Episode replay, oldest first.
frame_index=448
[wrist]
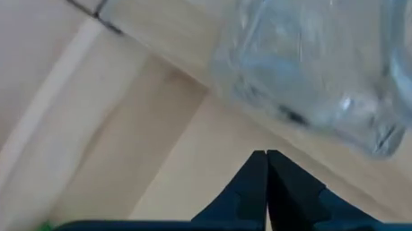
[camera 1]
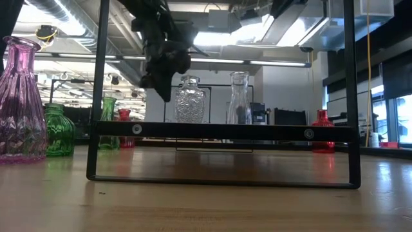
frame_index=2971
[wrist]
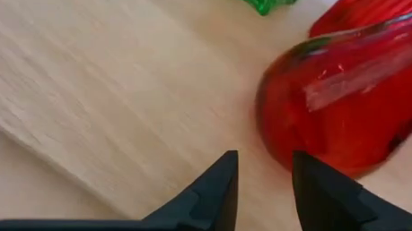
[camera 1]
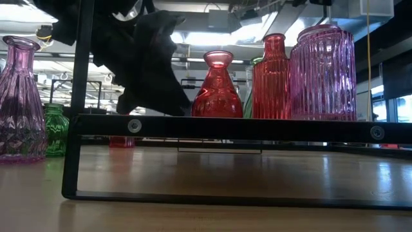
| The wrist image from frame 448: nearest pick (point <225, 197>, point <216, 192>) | Point <225, 197> |
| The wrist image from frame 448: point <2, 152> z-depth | 0.203 meters |
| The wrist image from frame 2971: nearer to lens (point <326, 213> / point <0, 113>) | Point <326, 213> |
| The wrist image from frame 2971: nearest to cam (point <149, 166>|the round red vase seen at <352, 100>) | The round red vase seen at <352, 100> |
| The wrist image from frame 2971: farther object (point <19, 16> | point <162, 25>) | Point <162, 25> |
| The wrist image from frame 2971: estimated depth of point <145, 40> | 0.141 meters |
